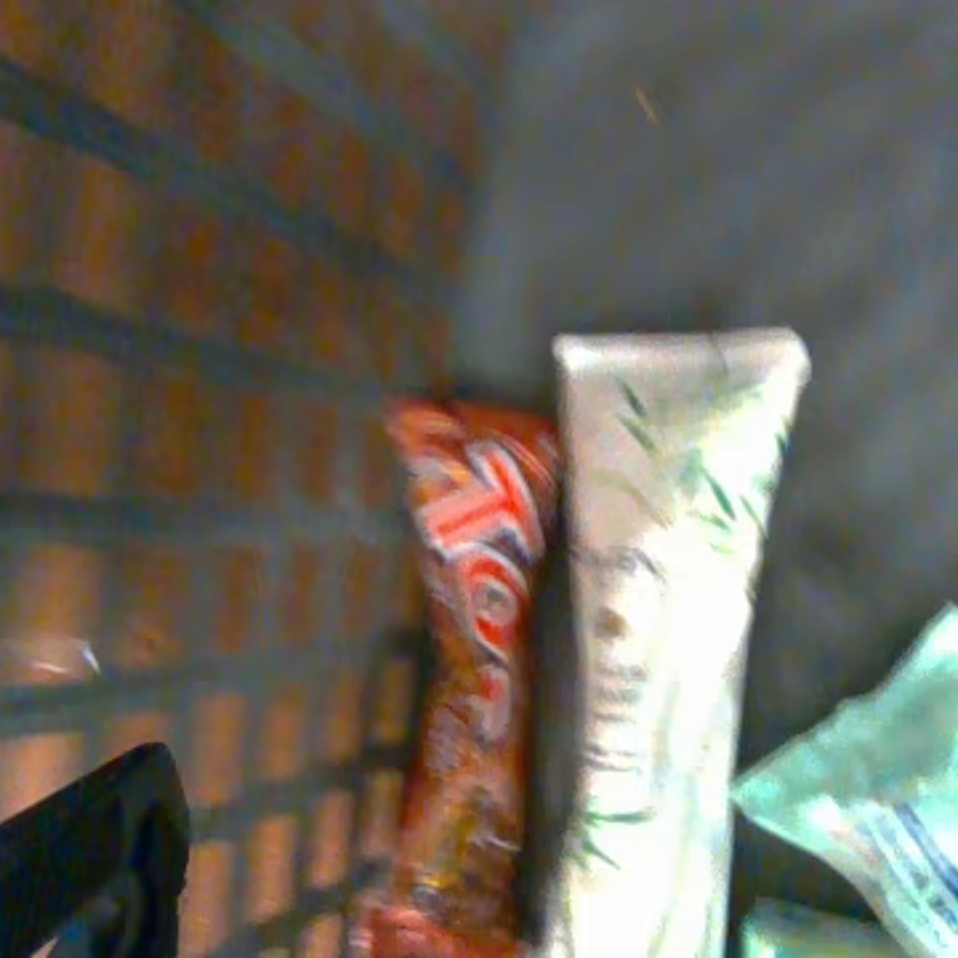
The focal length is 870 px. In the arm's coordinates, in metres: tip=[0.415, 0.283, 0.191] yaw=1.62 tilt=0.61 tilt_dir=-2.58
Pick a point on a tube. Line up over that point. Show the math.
Tube: pixel (679, 400)
Spot straight below the gripper: (777, 632)
Offset right in the image ≈ -0.025 m
Offset up in the image ≈ 0.066 m
Image right, in the arm's axes = (cos(yaw), sin(yaw)) = (cos(1.62), sin(1.62)) = (-0.049, 0.999)
Image up, in the arm's axes = (-sin(yaw), cos(yaw)) = (-0.999, -0.049)
Move = offset right × image right + offset up × image up = -0.025 × (-0.049, 0.999) + 0.066 × (-0.999, -0.049) = (-0.065, -0.028) m
Goal = tip + move = (0.415, 0.283) + (-0.065, -0.028) = (0.350, 0.255) m
Distance to move = √((-0.065)² + (-0.028)²) = 0.071 m
Lined up before the move (within 0.02 m)? 0.071 ≥ 0.02, so no
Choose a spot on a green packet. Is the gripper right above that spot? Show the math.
Green packet: pixel (868, 794)
Spot straight below the gripper: (777, 632)
Offset right in the image ≈ 0.026 m
Offset up in the image ≈ -0.033 m
Image right, in the arm's axes = (cos(yaw), sin(yaw)) = (cos(1.62), sin(1.62)) = (-0.049, 0.999)
Image up, in the arm's axes = (-sin(yaw), cos(yaw)) = (-0.999, -0.049)
Move = offset right × image right + offset up × image up = 0.026 × (-0.049, 0.999) + (-0.033) × (-0.999, -0.049) = (0.032, 0.028) m
Goal = tip + move = (0.415, 0.283) + (0.032, 0.028) = (0.447, 0.311) m
Distance to move = √(0.032² + 0.028²) = 0.043 m
Lined up (within 0.02 m)? 0.043 ≥ 0.02, so no
